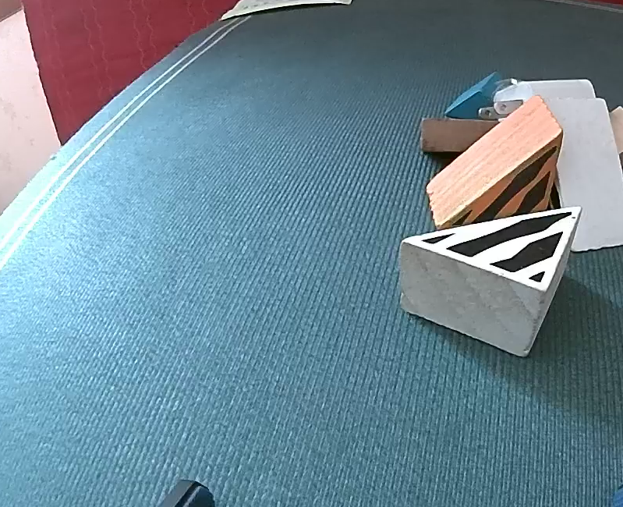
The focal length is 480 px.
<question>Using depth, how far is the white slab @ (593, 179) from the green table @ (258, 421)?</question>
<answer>around 14.9 centimetres</answer>
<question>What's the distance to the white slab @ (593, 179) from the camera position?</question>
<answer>around 16.2 centimetres</answer>
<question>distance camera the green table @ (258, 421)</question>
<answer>around 13.5 centimetres</answer>
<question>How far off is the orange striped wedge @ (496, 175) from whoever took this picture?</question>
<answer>around 16.5 centimetres</answer>
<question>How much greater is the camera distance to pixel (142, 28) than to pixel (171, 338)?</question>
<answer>around 57.9 centimetres</answer>
